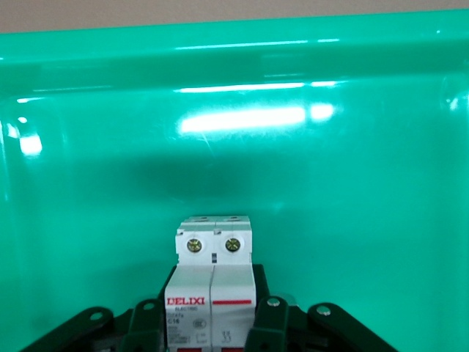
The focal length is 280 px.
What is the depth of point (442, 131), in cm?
17.1
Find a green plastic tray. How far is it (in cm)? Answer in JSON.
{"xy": [321, 128], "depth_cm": 16.9}
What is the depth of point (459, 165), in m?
0.173
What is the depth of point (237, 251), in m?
0.134
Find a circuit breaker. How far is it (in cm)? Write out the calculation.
Position in the image: (210, 289)
Edges: (168, 284), (254, 284)
Apparent size = 254 - 168 = 86 px
Real size ~ 3.6 cm
Distance = focal length * real size / apparent size = 280 * 3.6 / 86 = 11.7 cm
